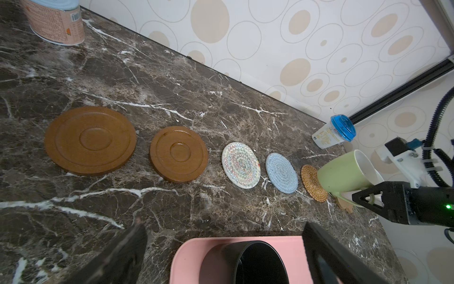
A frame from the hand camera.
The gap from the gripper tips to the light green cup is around thirty-nine centimetres.
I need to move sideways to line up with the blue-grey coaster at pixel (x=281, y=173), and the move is fifteen centimetres right.
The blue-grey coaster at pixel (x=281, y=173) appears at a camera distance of forty-two centimetres.
